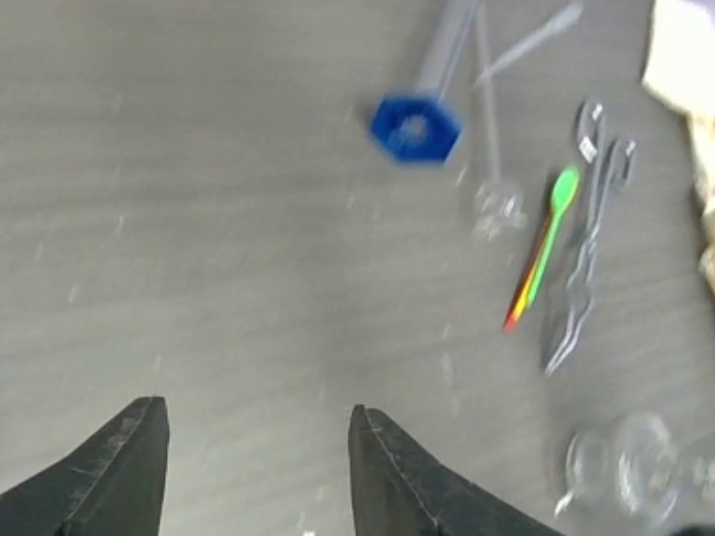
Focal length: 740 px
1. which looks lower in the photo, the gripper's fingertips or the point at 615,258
The gripper's fingertips
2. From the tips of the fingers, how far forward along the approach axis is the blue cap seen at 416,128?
Approx. 0.302 meters
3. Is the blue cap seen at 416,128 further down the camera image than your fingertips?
No
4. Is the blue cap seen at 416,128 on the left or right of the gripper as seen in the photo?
Right
